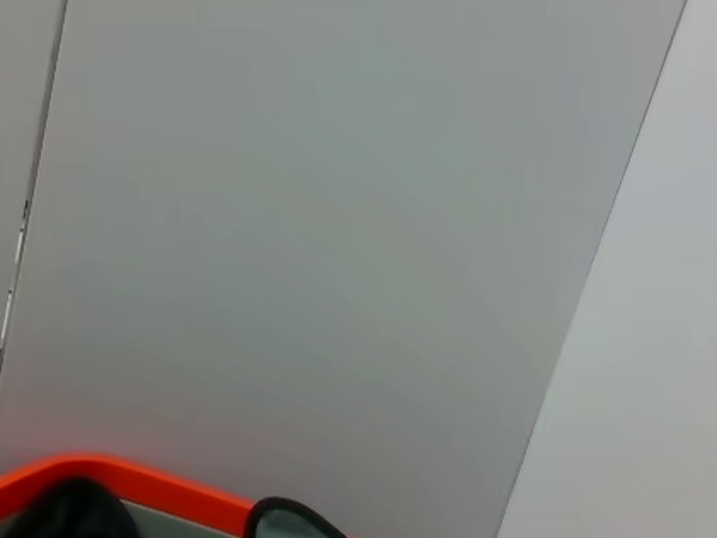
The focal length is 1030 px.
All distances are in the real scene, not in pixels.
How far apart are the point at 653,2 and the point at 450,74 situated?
15.3cm

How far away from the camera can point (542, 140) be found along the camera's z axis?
73.1 centimetres

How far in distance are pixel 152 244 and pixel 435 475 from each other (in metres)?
0.29

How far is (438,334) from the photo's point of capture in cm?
75.6

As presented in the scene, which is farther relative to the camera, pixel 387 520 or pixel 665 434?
pixel 387 520

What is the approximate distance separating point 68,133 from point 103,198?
0.04 meters

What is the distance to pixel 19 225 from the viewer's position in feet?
2.16

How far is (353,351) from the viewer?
0.74 metres

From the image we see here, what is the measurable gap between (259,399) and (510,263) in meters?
0.21

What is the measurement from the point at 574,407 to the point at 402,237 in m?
0.18

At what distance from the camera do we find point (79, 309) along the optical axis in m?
0.68

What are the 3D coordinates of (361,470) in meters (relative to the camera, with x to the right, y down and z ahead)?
(0.003, 0.153, 0.777)

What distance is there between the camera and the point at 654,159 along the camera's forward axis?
716 millimetres

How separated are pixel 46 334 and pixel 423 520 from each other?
1.064ft

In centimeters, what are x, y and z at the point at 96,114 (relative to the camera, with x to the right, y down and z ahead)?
(-16.3, -9.5, 65.0)

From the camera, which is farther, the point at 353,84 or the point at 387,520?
the point at 387,520

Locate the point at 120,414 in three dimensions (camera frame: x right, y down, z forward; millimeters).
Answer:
(-164, 101, 712)

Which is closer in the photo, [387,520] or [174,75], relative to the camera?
[174,75]

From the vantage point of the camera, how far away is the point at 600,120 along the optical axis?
0.74m

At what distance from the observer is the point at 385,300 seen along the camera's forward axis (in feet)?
2.42

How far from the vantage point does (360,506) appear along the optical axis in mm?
788
